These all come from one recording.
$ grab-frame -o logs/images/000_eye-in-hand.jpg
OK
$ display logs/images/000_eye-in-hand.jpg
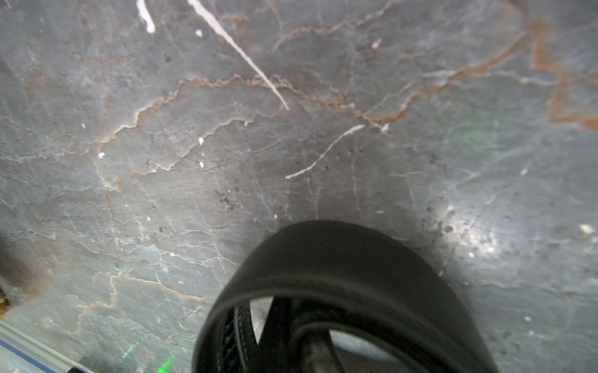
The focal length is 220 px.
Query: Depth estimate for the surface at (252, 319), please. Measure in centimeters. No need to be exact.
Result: 11
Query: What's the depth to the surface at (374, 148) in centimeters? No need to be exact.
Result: 7
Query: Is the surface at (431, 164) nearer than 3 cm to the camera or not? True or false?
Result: False
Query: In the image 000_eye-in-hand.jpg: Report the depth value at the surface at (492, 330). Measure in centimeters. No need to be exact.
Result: 8
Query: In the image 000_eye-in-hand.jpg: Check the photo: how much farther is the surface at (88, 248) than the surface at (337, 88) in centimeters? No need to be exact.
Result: 8
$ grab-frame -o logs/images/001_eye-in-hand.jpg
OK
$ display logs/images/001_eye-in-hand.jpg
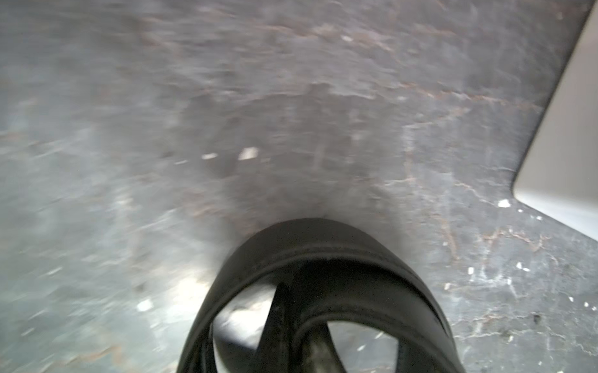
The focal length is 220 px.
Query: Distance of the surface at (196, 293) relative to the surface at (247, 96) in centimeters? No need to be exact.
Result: 9
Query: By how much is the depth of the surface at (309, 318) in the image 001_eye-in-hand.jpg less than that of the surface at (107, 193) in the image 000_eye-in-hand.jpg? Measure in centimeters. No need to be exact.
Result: 4
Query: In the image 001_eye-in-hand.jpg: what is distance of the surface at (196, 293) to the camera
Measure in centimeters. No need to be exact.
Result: 10
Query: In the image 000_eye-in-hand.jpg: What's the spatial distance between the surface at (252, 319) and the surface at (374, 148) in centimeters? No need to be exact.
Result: 10
